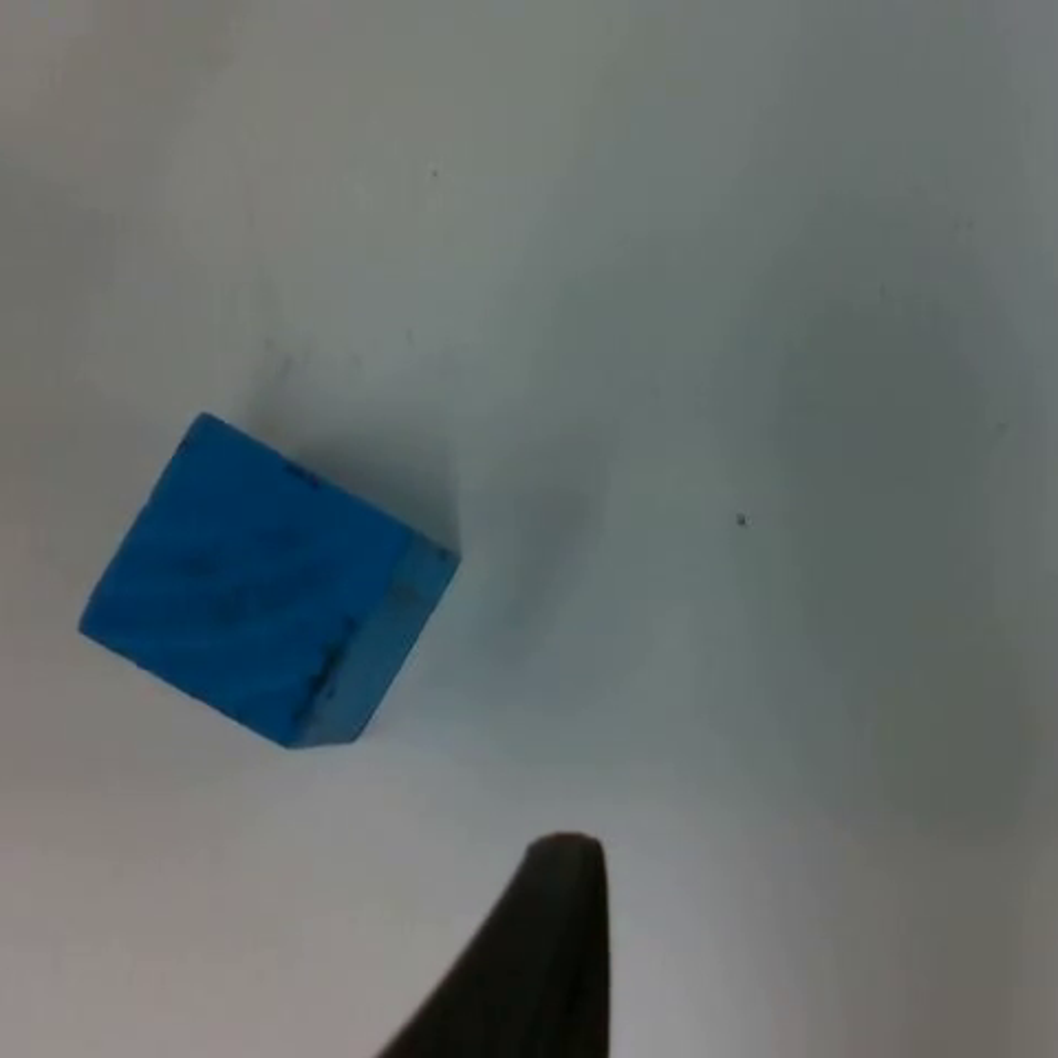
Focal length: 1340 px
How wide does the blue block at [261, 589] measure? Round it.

Approx. 6 cm

